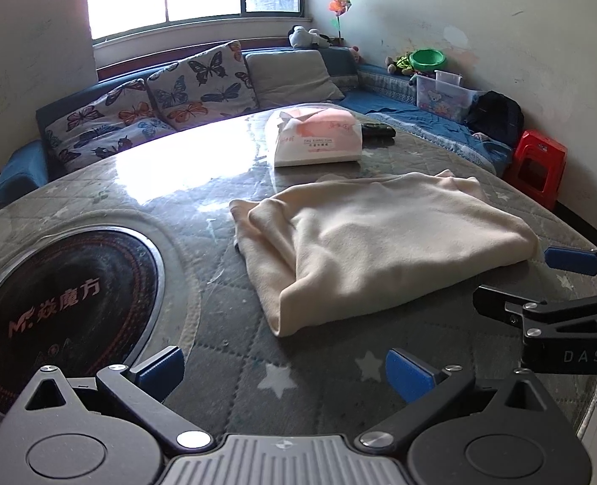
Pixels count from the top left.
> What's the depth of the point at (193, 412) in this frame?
6.3 in.
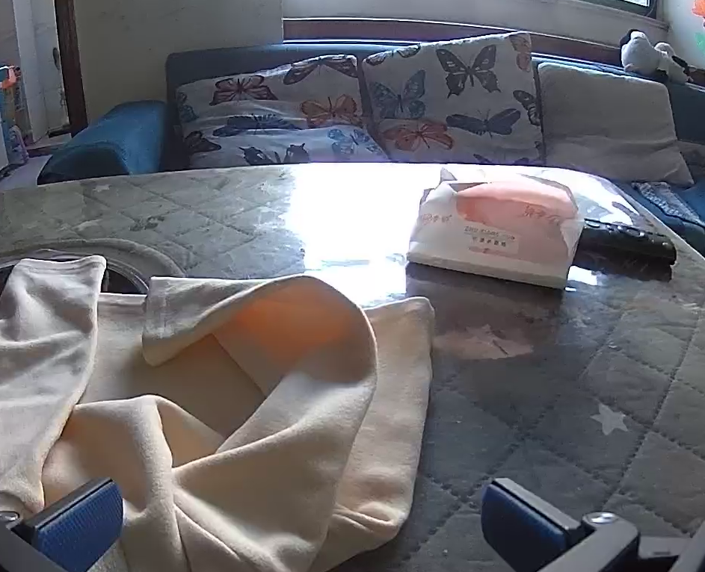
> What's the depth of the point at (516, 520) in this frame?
4.0 in.
